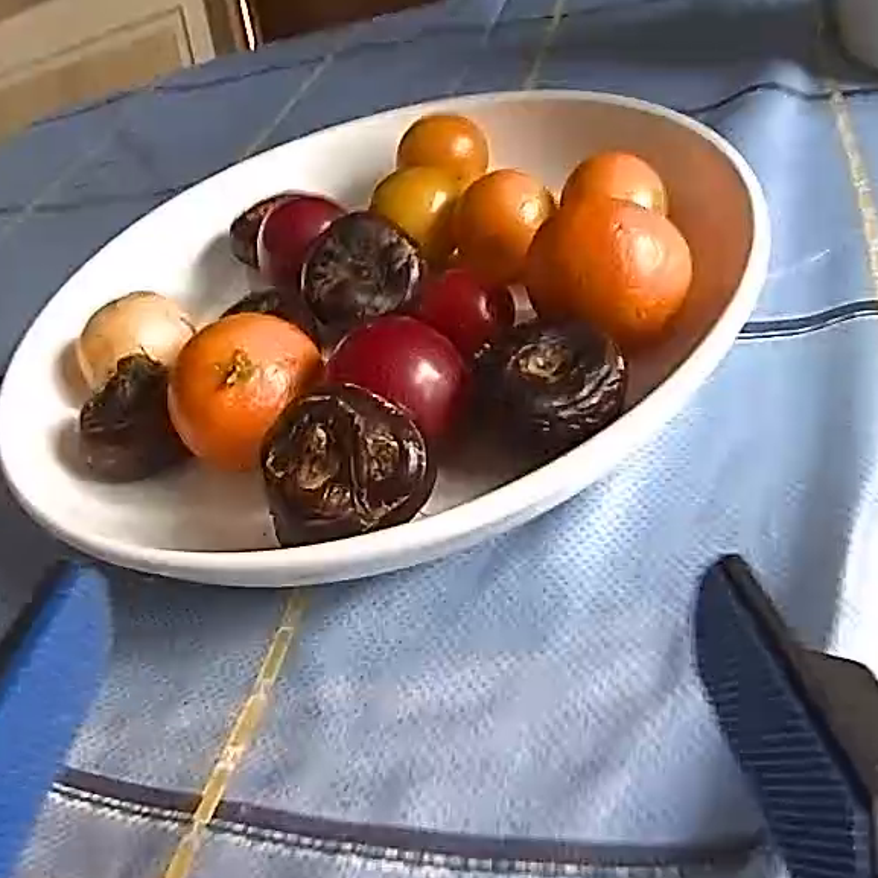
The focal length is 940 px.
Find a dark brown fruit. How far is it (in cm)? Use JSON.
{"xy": [341, 458], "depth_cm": 21.4}
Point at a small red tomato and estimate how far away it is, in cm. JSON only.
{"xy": [400, 362], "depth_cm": 24.0}
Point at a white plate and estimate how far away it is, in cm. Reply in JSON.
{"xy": [198, 521], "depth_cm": 26.1}
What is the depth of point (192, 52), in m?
1.272
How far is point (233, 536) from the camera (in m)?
0.250
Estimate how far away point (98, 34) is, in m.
1.298
